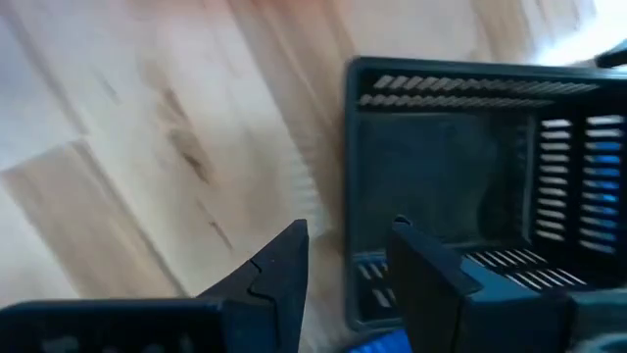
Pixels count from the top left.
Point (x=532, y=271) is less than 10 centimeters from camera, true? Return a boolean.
False
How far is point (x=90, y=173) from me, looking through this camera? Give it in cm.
15.0 centimeters
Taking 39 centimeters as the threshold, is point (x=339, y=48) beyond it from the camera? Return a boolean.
False
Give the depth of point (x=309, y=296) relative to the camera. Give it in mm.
179 millimeters
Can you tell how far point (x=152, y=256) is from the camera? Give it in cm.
15.9 centimeters
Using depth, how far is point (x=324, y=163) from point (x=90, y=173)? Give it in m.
0.115 meters
